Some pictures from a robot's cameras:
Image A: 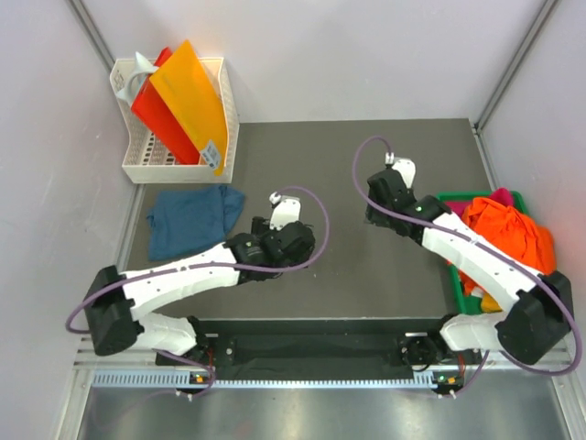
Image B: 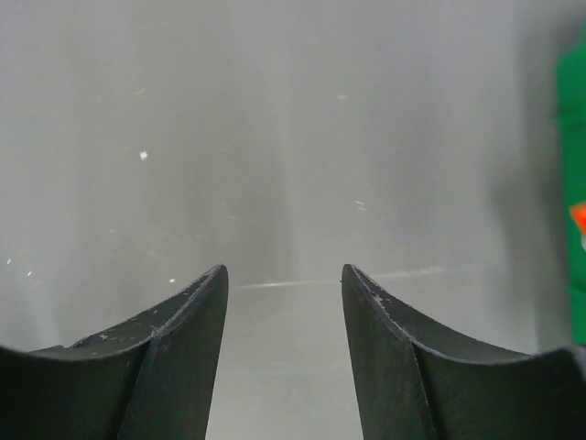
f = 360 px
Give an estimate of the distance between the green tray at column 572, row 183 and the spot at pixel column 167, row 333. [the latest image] ~30.2 centimetres
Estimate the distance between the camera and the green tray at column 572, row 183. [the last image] ~26.2 centimetres
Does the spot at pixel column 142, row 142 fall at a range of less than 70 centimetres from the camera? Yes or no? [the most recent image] yes
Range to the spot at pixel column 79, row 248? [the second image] ~31.0 centimetres
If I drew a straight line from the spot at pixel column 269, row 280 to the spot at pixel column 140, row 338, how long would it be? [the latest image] ~22.7 centimetres
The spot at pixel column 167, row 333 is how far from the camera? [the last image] ~8.0 centimetres
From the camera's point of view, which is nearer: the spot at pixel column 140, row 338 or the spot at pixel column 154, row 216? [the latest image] the spot at pixel column 140, row 338
